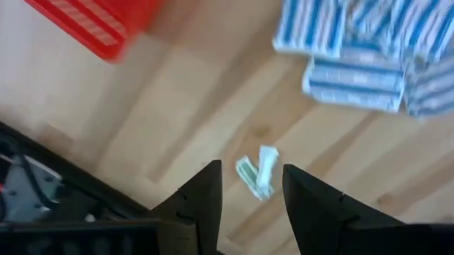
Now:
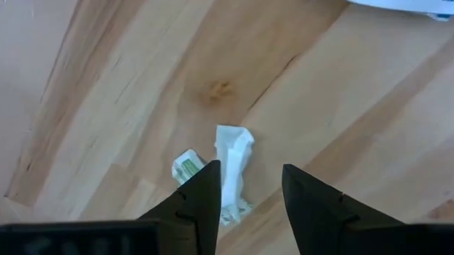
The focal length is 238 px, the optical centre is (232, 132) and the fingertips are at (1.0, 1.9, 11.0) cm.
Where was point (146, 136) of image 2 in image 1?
[226, 148]
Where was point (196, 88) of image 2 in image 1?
[253, 128]
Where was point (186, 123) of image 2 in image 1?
[246, 144]
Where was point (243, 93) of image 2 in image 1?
[275, 132]
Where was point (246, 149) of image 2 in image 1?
[274, 158]
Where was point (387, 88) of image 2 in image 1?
[343, 133]
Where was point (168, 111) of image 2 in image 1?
[239, 137]
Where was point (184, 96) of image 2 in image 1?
[248, 131]
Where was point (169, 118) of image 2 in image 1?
[239, 140]
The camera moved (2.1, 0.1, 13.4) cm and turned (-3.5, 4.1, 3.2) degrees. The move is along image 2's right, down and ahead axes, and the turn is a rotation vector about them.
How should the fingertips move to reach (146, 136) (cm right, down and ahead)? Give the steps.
Match in image 1: (226, 148)
Lens distortion: small
Corrected for the turn = (226, 148) rotated by (3.5, -4.1, -3.2) degrees = (209, 134)
Disparity in x = 209 − 146 = 63 px
Pixels from centre = 209 − 232 = -23 px
Depth = (focal length × move right − pixels from centre × move ahead) / disparity = (238 × 2.1 − (-23) × 13.4) / 63 = (499.8 − (-308.2)) / 63 = 808 / 63 = 12.8 cm
Right of the camera = (x − centre x) × depth / focal length = (146 − 232) × 12.8 / 238 = -4.6 cm
Down from the camera = (y − centre y) × depth / focal length = (136 − 132) × 12.8 / 238 = 0.2 cm
Offset = (right, down, depth) − fingertips = (-4.6, 0.2, 12.8) − (1.0, 1.9, 11.0) = (-5.6, -1.7, 1.8) cm
If I closed now, would that point be between the fingertips? no
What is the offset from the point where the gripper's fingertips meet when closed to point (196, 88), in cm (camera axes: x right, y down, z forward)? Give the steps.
Match in image 1: (253, 128)
Lens distortion: small
Corrected for the turn = (253, 128) rotated by (3.5, -4.1, -3.2) degrees = (235, 113)
Disparity in x = 235 − 196 = 39 px
Pixels from centre = 235 − 232 = 3 px
Depth = (focal length × move right − pixels from centre × move ahead) / disparity = (238 × 2.1 − 3 × 13.4) / 39 = (499.8 − 40.2) / 39 = 459.6 / 39 = 11.8 cm
Right of the camera = (x − centre x) × depth / focal length = (196 − 232) × 11.8 / 238 = -1.8 cm
Down from the camera = (y − centre y) × depth / focal length = (88 − 132) × 11.8 / 238 = -2.2 cm
Offset = (right, down, depth) − fingertips = (-1.8, -2.2, 11.8) − (1.0, 1.9, 11.0) = (-2.8, -4.1, 0.8) cm
If I closed now, would that point be between the fingertips? no
